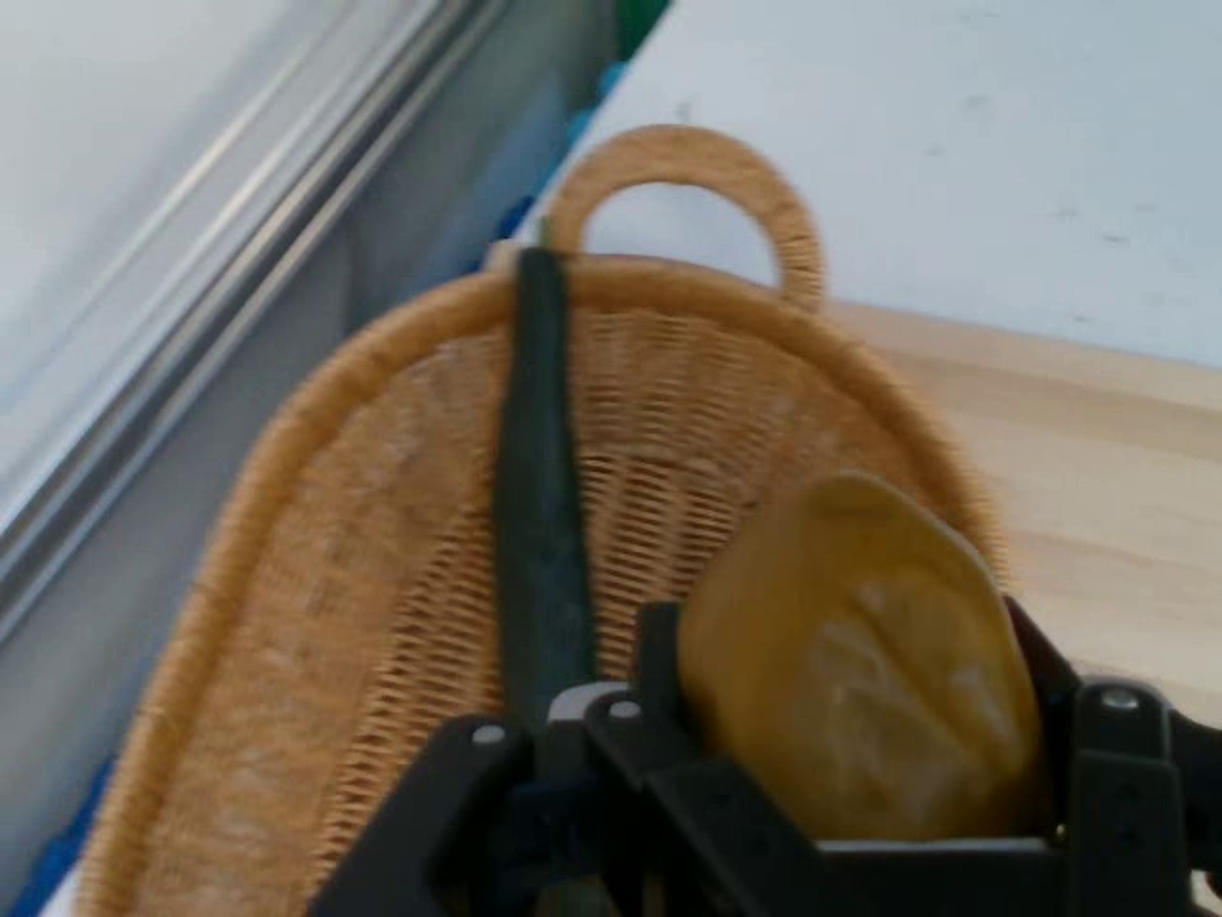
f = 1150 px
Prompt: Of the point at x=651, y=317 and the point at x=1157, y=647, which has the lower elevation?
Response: point at x=1157, y=647

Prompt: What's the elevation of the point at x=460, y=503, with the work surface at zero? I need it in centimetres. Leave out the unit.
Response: 2

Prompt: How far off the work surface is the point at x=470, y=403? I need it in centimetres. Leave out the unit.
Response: 4

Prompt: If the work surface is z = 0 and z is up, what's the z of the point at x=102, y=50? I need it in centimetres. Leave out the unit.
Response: 4

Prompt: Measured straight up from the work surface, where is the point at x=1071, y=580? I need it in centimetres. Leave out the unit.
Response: 0

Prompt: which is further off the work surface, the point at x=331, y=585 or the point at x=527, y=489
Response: point at x=527, y=489

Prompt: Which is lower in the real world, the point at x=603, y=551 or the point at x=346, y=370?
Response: point at x=603, y=551

